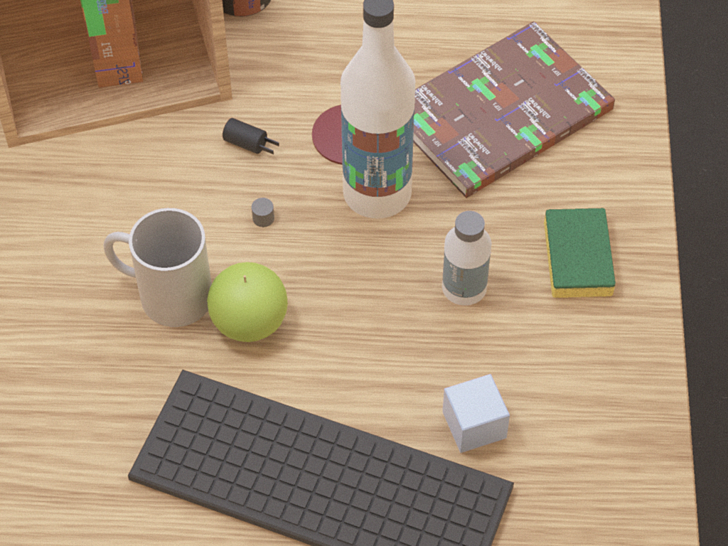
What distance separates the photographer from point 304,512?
1.634 m

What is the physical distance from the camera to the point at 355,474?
5.424ft

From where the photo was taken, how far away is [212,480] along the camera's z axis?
64.97 inches

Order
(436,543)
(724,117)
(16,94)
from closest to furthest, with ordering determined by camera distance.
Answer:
(436,543) → (16,94) → (724,117)

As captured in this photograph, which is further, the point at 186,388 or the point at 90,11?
the point at 90,11

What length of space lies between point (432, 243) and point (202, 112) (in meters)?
0.317

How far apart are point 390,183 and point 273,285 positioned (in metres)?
0.181

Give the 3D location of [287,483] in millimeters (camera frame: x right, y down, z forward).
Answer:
(-75, 206, 1649)

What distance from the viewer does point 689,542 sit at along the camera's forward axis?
1631 millimetres

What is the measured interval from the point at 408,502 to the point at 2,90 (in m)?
0.632

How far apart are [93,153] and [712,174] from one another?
144.1 centimetres

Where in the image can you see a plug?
(247, 136)

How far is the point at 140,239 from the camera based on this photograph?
5.677 feet

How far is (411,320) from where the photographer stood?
1.771 meters

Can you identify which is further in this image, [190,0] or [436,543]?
[190,0]

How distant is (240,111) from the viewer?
1927 millimetres

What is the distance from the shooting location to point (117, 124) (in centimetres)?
191.8

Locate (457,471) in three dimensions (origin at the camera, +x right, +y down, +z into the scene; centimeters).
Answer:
(9.2, 19.5, 165.5)

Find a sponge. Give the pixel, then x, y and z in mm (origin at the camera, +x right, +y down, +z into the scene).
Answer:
[579, 252], at (229, -22, 1789)
